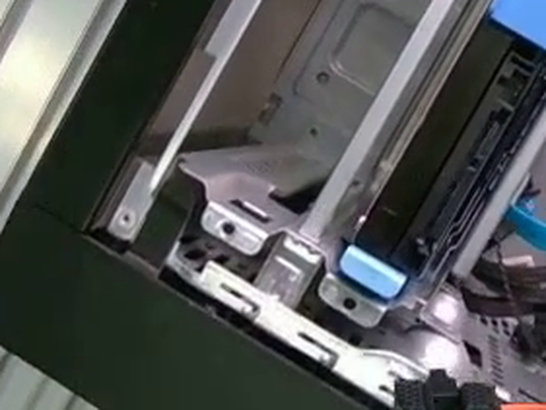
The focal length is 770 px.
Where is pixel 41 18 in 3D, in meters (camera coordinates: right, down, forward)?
(-0.110, -0.091, 0.383)

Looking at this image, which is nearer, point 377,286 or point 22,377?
point 377,286

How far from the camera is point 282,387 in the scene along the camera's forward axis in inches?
7.37

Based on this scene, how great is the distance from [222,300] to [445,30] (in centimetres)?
8.7

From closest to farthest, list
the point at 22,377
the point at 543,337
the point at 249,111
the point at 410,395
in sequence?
the point at 410,395 < the point at 543,337 < the point at 249,111 < the point at 22,377

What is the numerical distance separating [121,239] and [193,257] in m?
0.018

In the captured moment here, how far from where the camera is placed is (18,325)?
202 mm

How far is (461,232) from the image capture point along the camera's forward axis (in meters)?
0.195

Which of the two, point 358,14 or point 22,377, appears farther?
point 22,377

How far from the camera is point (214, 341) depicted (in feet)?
0.624

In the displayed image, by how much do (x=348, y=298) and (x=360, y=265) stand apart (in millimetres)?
11

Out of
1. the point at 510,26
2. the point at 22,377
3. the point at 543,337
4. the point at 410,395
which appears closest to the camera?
the point at 410,395

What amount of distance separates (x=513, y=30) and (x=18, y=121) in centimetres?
28.0

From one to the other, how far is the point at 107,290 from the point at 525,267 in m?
0.148

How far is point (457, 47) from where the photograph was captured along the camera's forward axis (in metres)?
0.188

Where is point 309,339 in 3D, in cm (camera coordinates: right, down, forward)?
(0.9, 3.2, 18.9)

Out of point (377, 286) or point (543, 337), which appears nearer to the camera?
point (377, 286)

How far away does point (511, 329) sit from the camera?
28.5cm

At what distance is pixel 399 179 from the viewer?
19.4cm

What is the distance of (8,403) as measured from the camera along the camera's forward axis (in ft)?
1.349

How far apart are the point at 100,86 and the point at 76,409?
9.96 inches

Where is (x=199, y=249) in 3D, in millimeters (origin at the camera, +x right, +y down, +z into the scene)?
(-18, 11, 200)

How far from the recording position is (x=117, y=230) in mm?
199
